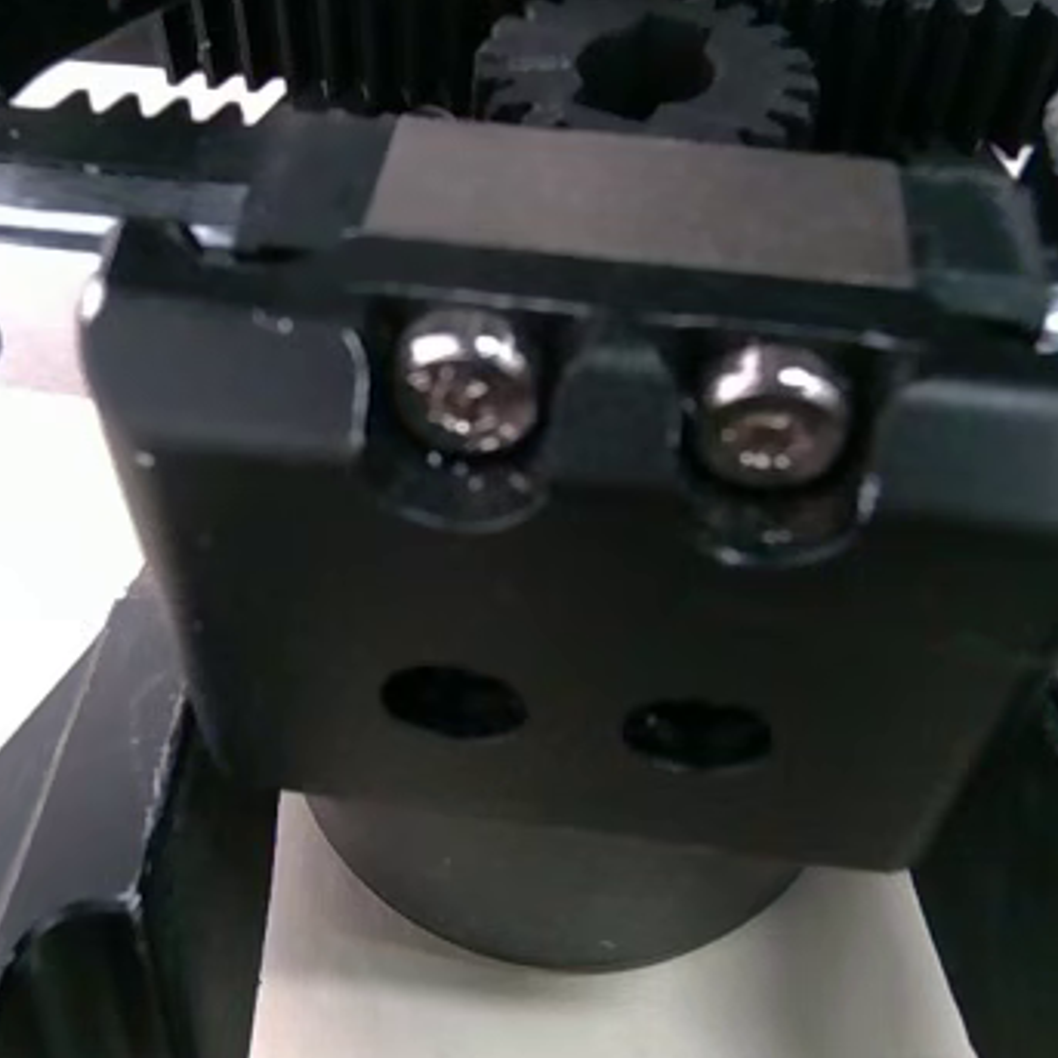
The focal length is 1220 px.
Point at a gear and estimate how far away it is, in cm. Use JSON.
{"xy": [615, 57], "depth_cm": 5.8}
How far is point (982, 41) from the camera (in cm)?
6.2
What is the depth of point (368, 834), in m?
0.077
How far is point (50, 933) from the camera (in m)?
0.057
